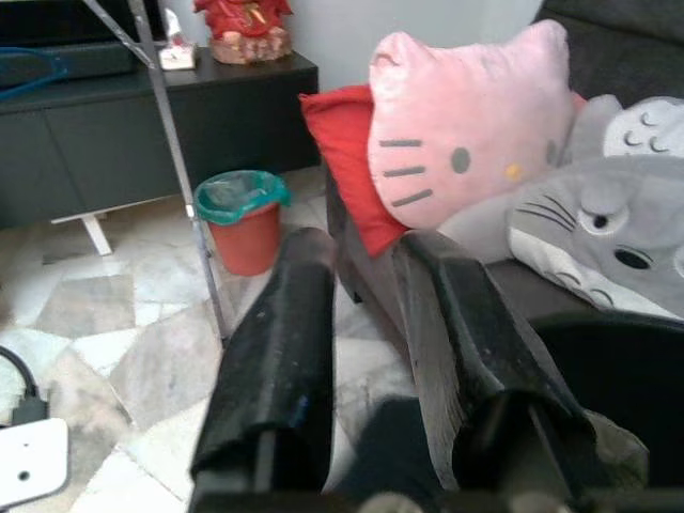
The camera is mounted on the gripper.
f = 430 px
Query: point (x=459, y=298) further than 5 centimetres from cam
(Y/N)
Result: Y.
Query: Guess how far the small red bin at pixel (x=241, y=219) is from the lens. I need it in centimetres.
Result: Approximately 120.8 centimetres.
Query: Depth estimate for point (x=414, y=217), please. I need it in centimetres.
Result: Roughly 78.5 centimetres from the viewpoint.
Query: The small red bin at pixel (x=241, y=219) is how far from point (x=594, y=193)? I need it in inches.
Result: 34.5 inches
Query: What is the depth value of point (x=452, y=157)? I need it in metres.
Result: Roughly 0.737 metres.
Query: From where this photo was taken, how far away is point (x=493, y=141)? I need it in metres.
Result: The depth is 0.742 metres.
